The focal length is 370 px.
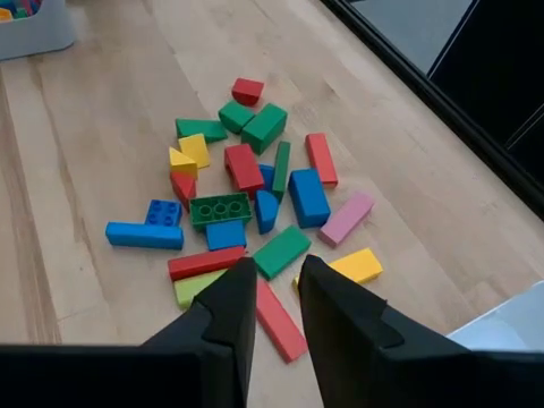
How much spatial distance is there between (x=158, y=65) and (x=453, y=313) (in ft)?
1.634

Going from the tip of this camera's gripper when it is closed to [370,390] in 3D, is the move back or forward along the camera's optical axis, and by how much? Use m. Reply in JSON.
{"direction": "back", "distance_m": 0.048}

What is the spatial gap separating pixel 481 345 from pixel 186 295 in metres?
0.287

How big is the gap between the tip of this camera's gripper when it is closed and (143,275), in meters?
0.287

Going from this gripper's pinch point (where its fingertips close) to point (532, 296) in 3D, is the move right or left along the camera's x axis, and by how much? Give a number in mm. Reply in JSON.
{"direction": "right", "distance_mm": 227}

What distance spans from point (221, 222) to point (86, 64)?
13.47 inches

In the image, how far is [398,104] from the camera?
1.789ft

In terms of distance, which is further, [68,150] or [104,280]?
[68,150]

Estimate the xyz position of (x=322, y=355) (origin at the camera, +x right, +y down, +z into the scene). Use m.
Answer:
(0.011, 0.035, 0.085)

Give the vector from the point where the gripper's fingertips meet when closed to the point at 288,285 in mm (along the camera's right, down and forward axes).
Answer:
(13, 63, 264)

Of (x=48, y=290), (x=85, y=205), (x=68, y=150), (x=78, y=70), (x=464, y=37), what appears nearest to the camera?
(x=48, y=290)

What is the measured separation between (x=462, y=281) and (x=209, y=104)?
0.377m

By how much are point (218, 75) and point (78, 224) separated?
293mm

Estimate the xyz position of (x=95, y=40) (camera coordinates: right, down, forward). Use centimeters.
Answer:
(-27.4, -25.4, 54.8)

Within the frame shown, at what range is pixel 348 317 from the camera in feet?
0.228

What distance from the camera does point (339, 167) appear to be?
1.536 ft

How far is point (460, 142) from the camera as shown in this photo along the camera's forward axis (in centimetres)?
51.9

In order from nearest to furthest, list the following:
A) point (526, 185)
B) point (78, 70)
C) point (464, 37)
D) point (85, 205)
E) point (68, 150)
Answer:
point (85, 205)
point (68, 150)
point (526, 185)
point (78, 70)
point (464, 37)

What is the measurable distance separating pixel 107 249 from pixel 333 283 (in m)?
0.339

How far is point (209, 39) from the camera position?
0.580 m

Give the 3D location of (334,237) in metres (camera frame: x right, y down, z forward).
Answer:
(0.066, 0.036, 0.395)

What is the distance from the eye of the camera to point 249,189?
401mm

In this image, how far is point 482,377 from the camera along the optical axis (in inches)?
1.48

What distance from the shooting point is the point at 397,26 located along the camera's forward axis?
6.653 feet

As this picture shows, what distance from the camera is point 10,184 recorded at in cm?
39.4

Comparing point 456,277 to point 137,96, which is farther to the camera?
point 137,96

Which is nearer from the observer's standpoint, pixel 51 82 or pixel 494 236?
pixel 494 236
